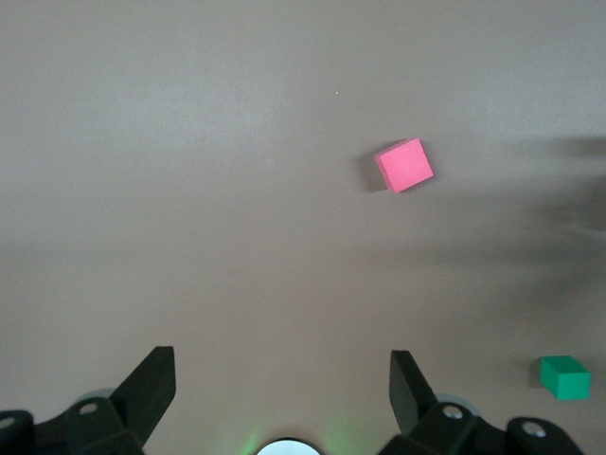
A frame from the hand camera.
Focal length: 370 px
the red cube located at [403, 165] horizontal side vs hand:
right
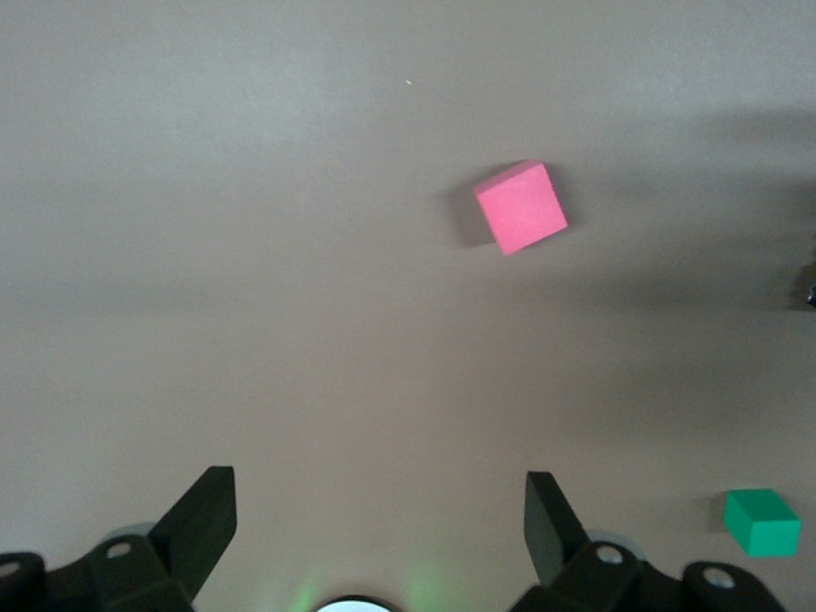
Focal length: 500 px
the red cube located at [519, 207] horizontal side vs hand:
right
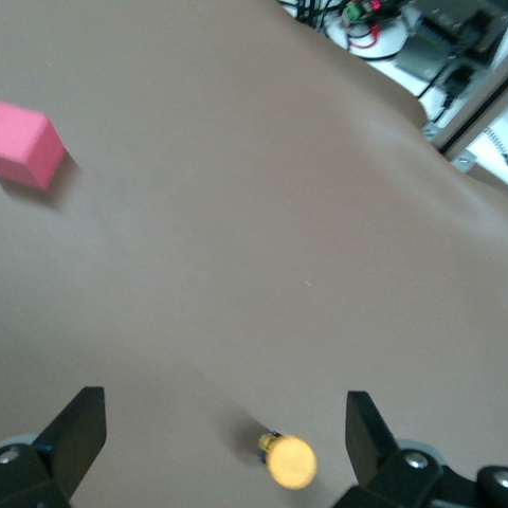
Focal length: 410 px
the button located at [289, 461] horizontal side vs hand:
right
